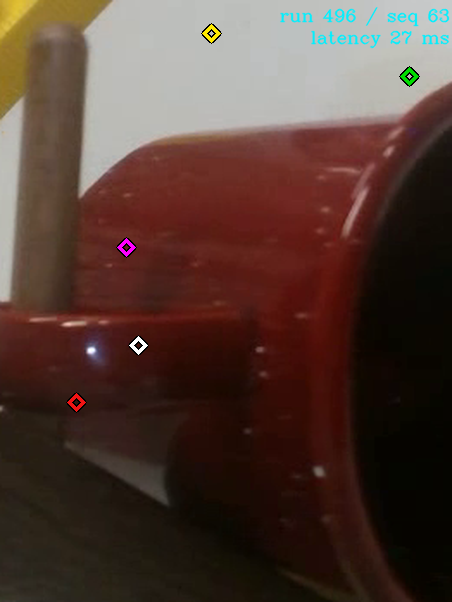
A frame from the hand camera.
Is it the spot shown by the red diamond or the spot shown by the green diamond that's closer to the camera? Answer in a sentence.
The spot shown by the red diamond is the nearer one.
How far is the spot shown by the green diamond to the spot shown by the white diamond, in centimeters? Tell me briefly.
Just about 23.1 cm.
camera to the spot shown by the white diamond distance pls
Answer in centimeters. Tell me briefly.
15.4 cm.
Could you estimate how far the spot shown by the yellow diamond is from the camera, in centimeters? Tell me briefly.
Around 43.7 cm.
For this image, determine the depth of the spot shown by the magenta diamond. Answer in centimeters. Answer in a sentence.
The depth is 19.4 cm.
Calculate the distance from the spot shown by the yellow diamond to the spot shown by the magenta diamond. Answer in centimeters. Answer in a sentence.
I get 26.5 cm.
